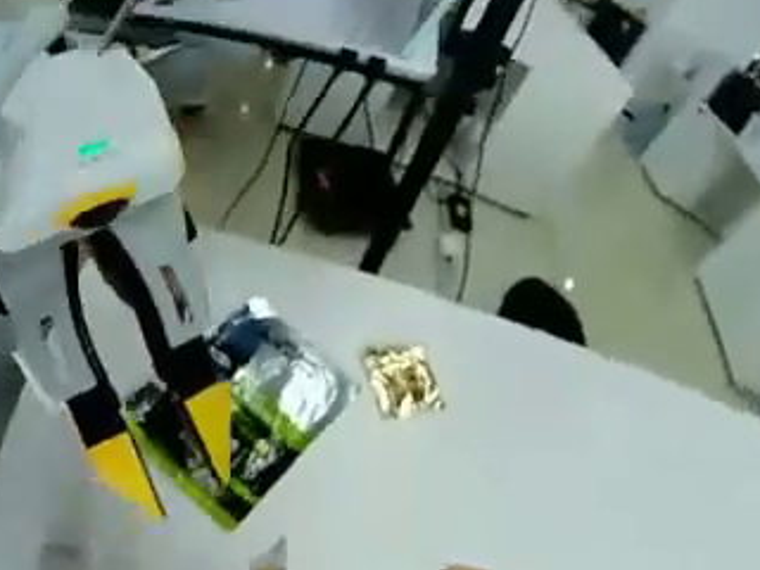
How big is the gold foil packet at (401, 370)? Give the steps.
Actual span ≈ 6.7 cm
Opposite edges: (396, 344), (410, 417)
Span in the image = √((410 − 396)² + (417 − 344)²) = 74 px
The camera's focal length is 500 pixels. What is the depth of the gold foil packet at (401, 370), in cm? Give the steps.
Depth = focal length × actual span / span in the image = 500 × 6.7 / 74 = 45.3 cm
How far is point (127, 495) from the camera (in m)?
0.19
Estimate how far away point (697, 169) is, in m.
2.71
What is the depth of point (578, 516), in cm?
42.2
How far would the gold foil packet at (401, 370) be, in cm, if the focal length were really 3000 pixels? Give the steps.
Depth = focal length × actual span / span in the image = 3000 × 6.7 / 74 = 271.6 cm
